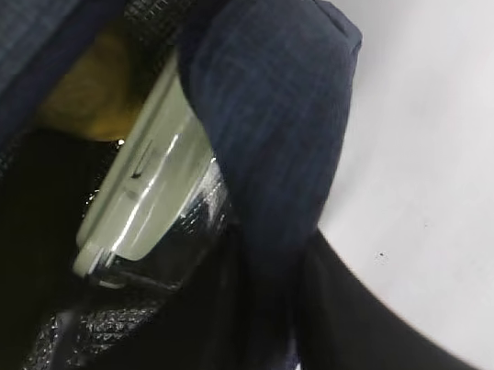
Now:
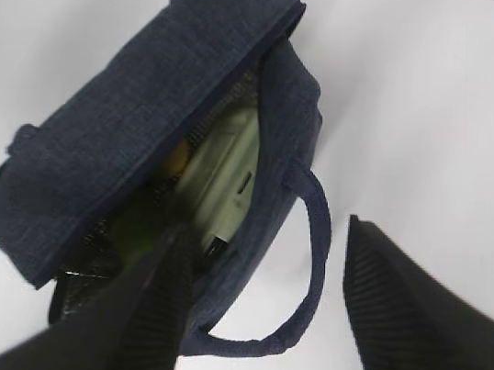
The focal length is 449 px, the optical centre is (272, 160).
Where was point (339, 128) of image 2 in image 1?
[382, 62]
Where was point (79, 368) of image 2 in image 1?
on the gripper
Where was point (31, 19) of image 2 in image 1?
out of view
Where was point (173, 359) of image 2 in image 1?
on the gripper
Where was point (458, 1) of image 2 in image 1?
out of view
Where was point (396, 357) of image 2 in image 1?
on the gripper
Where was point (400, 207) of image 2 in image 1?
[455, 174]
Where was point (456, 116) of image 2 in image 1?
out of view
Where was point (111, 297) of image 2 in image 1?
on the gripper
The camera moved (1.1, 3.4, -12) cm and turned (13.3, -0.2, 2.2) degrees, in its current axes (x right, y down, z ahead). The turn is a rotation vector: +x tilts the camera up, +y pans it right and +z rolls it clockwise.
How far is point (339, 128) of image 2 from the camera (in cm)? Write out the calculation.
Match in image 1: (382, 62)
Lens distortion: small
With the camera's turn undone = (382, 62) rotated by (-13.3, 0.2, -2.2) degrees = (379, 164)
Shift in x = 379 - 339 = 40 px
Pixels from centre = 379 - 272 = 107 px
Depth = (focal length * move right - pixels from centre * move ahead) / shift = (449 * 1.1 - 107 * (-12)) / 40 = (493.9 - (-1284)) / 40 = 1777.9 / 40 = 44.4 cm
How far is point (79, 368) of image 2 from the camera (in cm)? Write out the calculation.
Match in image 1: it moves with the camera, so can't triangulate
Estimated depth ~ 6.1 cm
